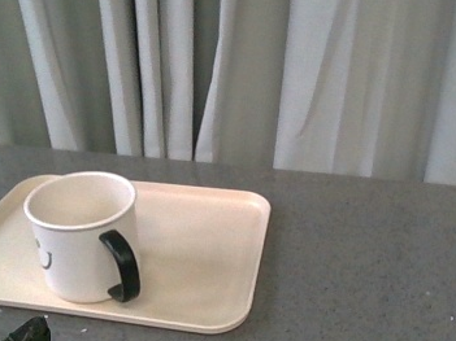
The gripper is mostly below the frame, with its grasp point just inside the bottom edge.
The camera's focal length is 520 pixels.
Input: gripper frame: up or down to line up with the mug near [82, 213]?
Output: down
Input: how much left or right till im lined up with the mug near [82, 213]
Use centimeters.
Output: left: 13.7
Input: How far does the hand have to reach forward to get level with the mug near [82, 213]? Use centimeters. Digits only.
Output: 33.6
